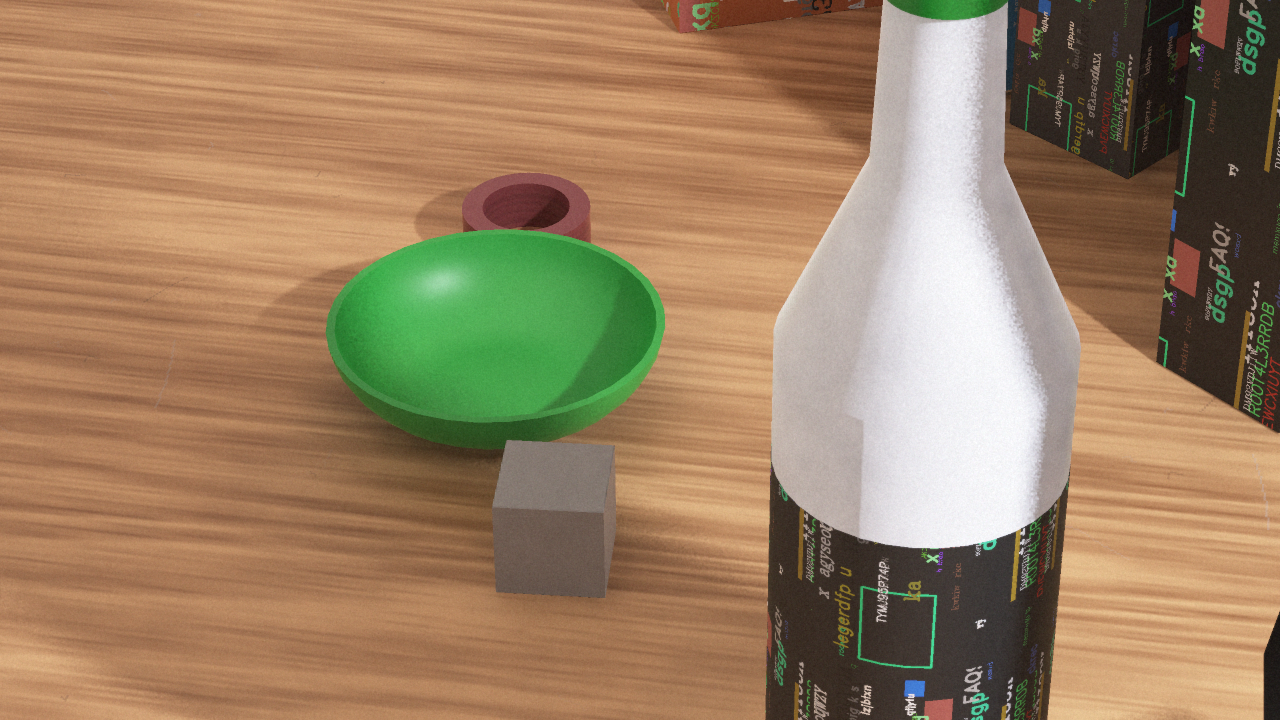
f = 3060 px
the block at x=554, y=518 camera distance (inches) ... 37.4
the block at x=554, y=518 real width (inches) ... 1.6
